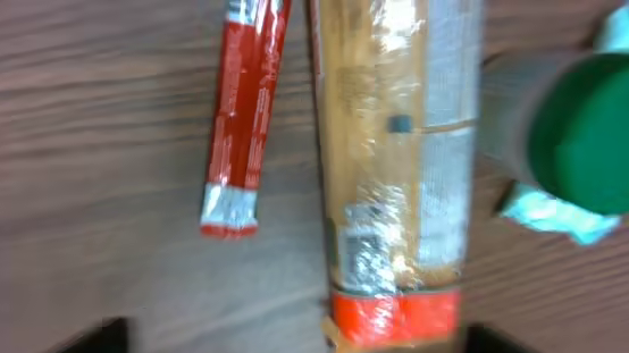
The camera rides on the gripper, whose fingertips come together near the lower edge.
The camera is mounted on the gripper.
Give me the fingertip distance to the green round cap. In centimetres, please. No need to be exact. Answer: about 14 cm
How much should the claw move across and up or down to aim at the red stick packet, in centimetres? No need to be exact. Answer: left: 3 cm; up: 3 cm
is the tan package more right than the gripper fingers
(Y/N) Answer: Y
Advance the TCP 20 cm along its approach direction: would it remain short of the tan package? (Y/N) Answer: N
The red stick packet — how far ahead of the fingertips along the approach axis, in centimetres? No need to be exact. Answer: about 12 cm
